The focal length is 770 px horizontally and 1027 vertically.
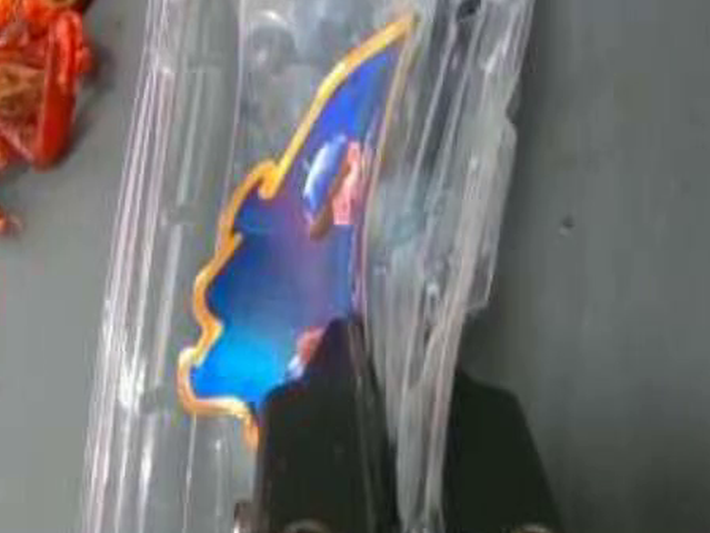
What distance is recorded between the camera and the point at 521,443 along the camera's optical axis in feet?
0.36

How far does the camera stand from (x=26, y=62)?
0.28m

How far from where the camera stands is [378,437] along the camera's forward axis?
113 millimetres

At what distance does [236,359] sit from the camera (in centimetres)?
15.4

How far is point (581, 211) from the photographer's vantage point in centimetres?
14.9

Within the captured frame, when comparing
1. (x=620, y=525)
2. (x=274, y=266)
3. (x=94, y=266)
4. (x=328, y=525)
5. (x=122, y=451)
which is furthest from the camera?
(x=94, y=266)

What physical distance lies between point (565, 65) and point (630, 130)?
0.064ft

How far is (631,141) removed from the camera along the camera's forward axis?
0.15 metres

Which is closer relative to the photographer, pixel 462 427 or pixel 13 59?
pixel 462 427

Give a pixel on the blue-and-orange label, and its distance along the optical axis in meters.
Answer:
(294,245), 0.155 meters

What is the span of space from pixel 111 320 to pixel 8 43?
11.9cm

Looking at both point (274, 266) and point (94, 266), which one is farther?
point (94, 266)

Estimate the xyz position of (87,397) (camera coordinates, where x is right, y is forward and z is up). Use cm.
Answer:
(-8.0, 22.4, -2.9)

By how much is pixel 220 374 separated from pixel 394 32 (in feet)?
0.20

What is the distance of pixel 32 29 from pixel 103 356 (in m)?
0.13

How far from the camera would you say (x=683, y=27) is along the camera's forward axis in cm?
14.9

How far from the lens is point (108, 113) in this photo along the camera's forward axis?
27.0 cm

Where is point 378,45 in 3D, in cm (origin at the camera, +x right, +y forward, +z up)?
(0.4, 15.7, 3.3)
